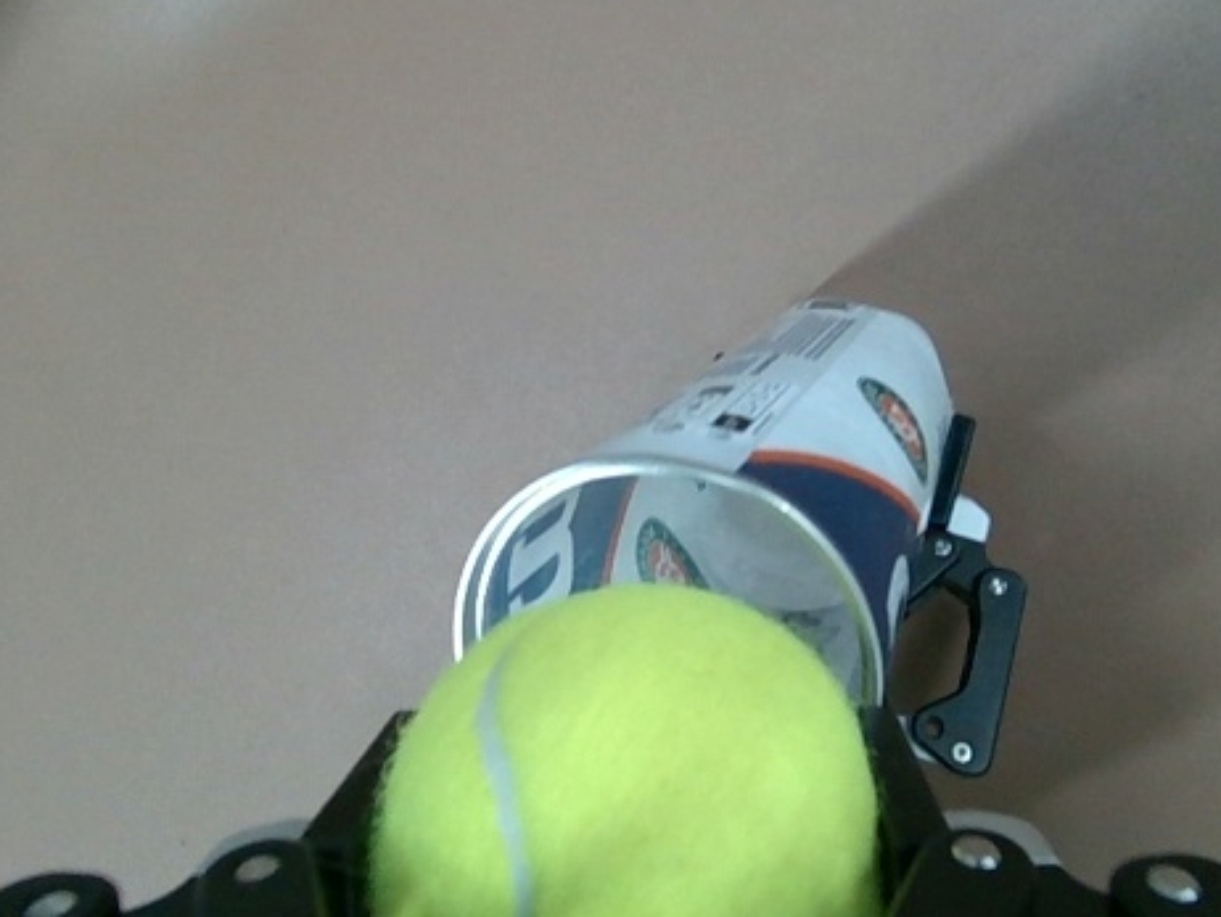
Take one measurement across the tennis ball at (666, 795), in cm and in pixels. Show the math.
Physical size ≈ 6.0 cm
Opposite edges: (379, 795), (876, 795)
Size in pixels = 876 − 379 = 497 px
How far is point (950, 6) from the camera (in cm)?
32.9
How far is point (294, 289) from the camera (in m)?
0.419
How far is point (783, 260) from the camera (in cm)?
36.1
